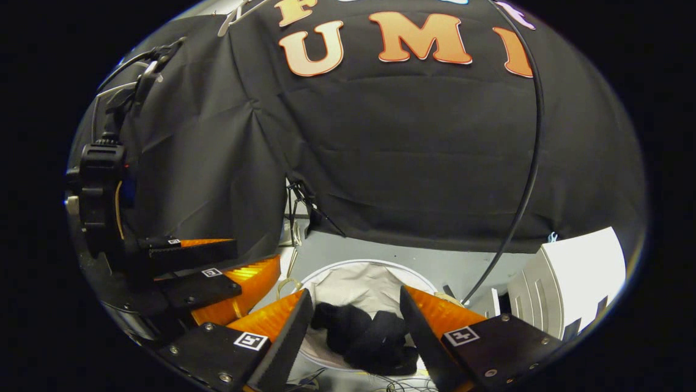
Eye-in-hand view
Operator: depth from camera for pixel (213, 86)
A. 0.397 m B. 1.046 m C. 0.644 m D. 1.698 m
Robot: C. 0.644 m
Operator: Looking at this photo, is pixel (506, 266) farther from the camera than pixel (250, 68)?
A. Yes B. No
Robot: A. Yes
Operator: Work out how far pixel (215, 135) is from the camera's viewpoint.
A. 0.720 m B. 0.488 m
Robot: A. 0.720 m
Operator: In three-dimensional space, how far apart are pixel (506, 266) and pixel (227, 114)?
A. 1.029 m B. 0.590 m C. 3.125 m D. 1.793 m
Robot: D. 1.793 m
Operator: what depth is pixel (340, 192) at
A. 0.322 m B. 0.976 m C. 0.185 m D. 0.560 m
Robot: B. 0.976 m
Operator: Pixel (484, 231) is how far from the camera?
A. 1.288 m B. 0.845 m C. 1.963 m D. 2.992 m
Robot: B. 0.845 m
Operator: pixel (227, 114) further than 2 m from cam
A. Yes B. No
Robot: B. No
